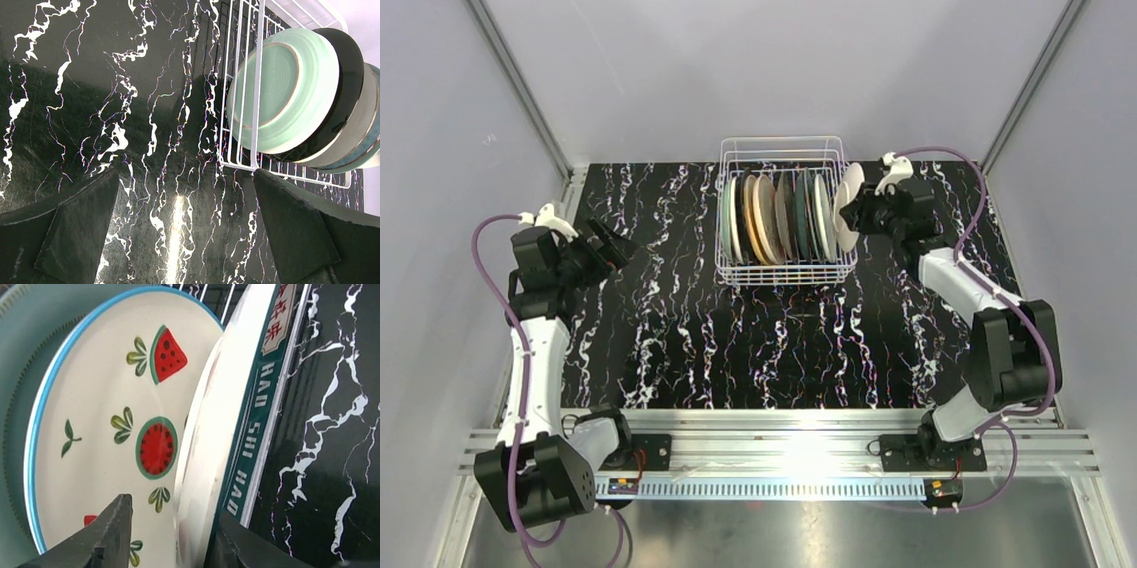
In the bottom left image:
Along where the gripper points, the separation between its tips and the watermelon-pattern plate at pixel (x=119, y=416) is 7.0 centimeters.
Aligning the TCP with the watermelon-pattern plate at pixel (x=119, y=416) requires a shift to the left.
